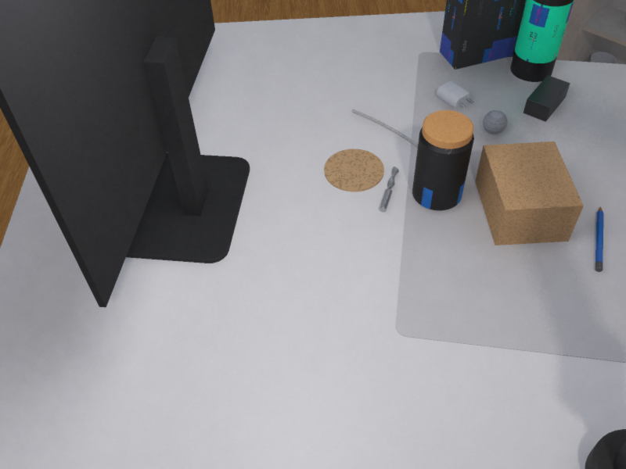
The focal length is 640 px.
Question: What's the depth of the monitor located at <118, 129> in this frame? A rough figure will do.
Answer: 71 centimetres

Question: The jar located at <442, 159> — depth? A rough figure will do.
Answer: 88 centimetres

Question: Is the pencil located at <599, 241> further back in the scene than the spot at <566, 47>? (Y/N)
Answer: N

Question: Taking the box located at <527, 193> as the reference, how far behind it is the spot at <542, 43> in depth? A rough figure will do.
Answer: 23 centimetres

